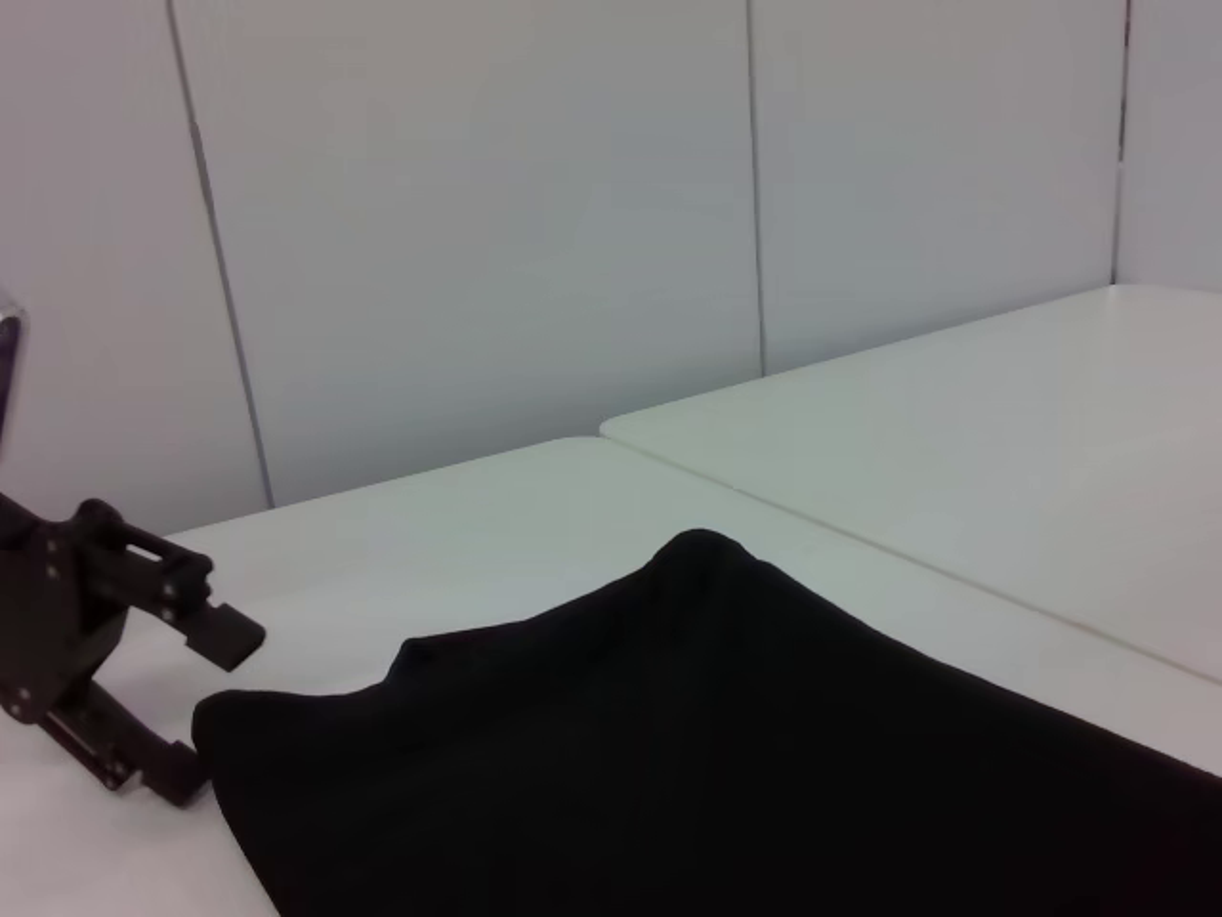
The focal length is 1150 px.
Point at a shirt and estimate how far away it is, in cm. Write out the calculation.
Pixel: (764, 765)
Opposite edges: (193, 723), (1089, 723)
Size in pixels = 1089 - 193 = 896 px
Physical size ≈ 33.4 cm
Depth = focal length × physical size / size in pixels = 1150 × 33.4 / 896 = 42.9 cm
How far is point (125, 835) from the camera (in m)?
0.40
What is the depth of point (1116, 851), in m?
0.35
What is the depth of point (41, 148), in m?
0.66
